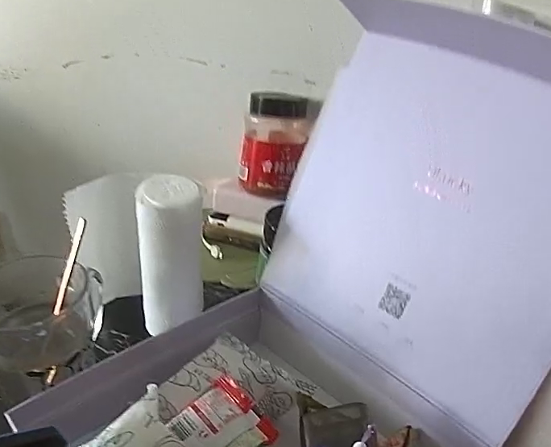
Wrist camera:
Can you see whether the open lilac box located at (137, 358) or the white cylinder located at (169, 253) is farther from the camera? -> the white cylinder
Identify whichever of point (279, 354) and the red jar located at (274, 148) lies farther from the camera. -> the red jar located at (274, 148)
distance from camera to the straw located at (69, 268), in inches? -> 12.5 inches
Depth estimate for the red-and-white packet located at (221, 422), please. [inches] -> 11.1 inches
